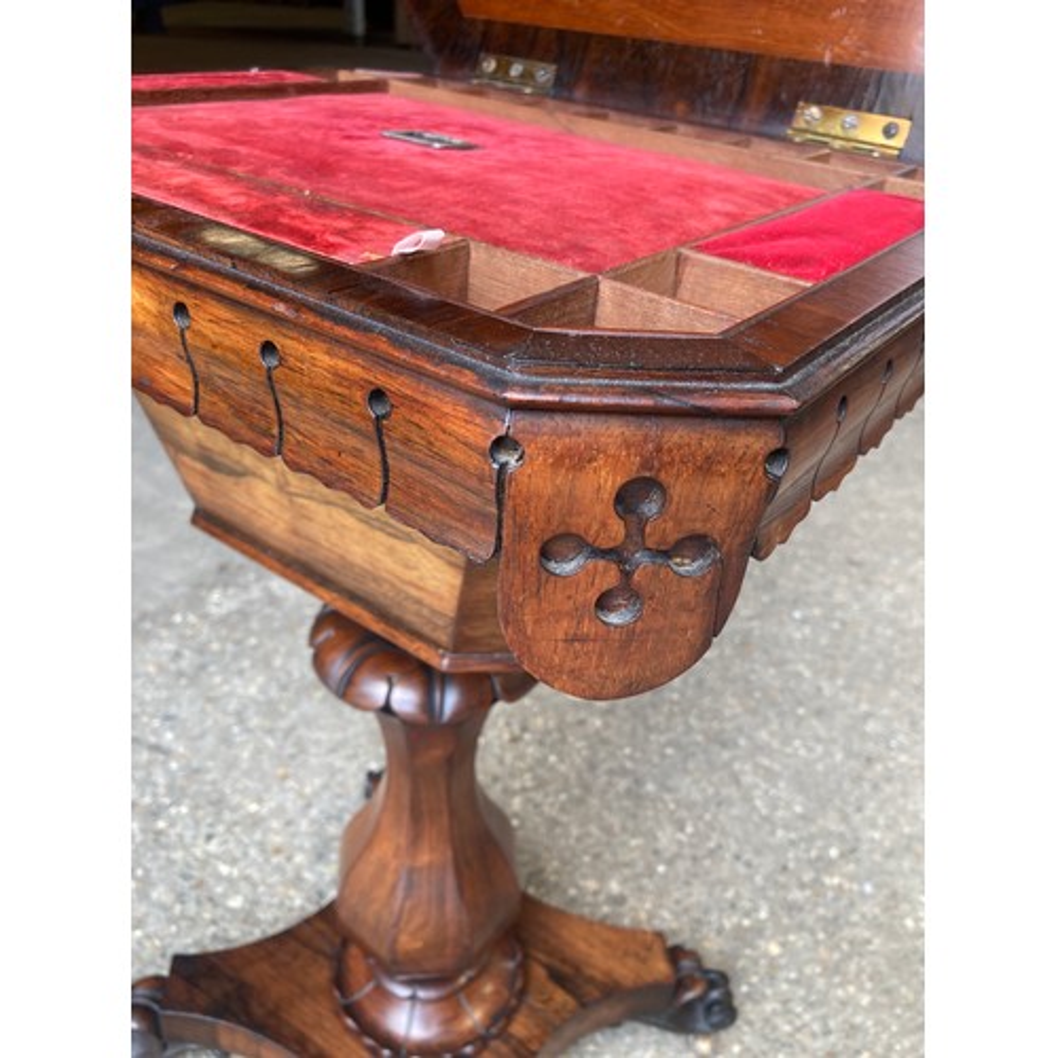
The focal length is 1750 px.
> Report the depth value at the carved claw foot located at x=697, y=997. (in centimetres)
122.7 cm from the camera.
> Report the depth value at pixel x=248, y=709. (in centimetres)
155.4 cm from the camera.
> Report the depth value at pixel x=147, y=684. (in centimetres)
157.7 cm from the camera.
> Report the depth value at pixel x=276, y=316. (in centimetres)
82.4 cm from the camera.
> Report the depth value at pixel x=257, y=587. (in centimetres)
176.0 cm from the camera.
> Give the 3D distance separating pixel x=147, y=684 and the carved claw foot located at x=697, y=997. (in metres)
Straight line: 0.609 m.
